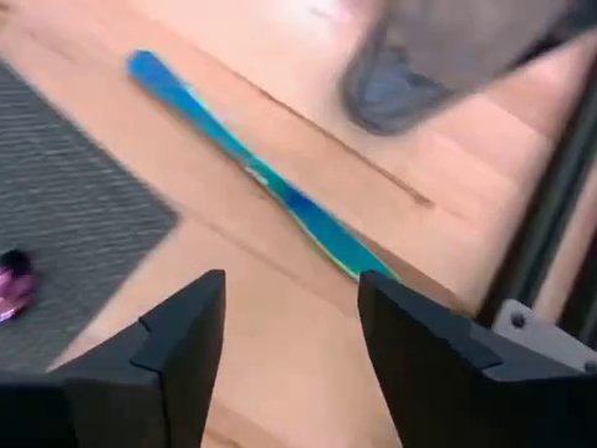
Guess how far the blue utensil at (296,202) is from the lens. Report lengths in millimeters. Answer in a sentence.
That's 256 mm.

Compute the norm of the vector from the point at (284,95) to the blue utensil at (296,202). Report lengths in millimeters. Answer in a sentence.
That's roughly 72 mm.

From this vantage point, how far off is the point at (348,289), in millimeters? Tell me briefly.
Around 256 mm.

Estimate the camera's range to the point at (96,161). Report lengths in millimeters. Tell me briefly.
233 mm from the camera.

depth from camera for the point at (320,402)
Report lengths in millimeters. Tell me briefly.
About 241 mm.

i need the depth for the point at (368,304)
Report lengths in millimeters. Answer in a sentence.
I'd estimate 100 mm.

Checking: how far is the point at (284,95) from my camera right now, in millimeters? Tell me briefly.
Looks like 266 mm.

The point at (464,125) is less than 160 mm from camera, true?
No

